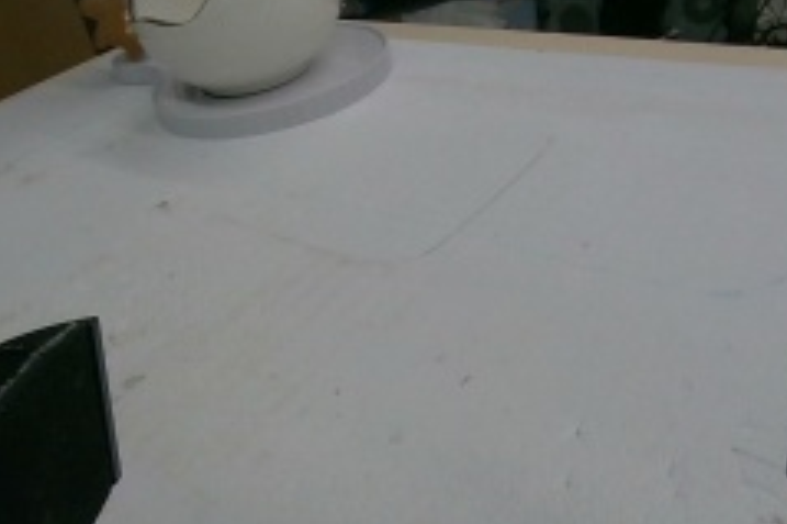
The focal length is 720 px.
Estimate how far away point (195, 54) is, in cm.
42.4
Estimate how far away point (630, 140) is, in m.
0.349
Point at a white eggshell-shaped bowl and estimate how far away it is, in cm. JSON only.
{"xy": [238, 1], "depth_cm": 40.0}
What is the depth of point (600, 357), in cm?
23.8
